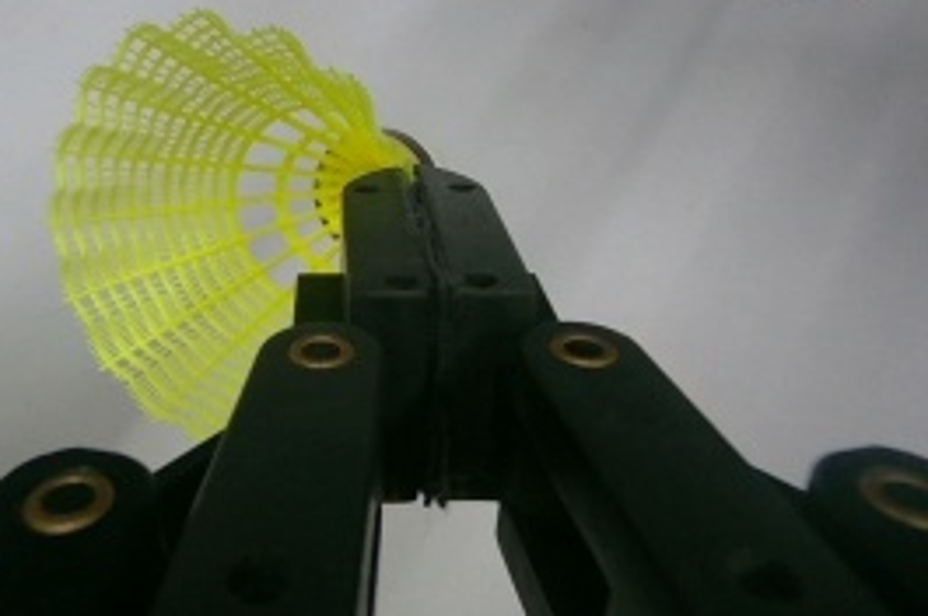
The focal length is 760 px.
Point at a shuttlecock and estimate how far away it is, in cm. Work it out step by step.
Pixel: (222, 134)
Edge pixels: (91, 337), (299, 51)
Span in pixels = sqrt((299 - 91)**2 + (337 - 51)**2) = 354 px
Real span ~ 7.8 cm
Depth = focal length * real span / span in pixels = 760 * 7.8 / 354 = 16.7 cm
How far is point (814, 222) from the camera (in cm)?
28.7
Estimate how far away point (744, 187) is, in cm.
28.8
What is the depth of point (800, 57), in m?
0.30
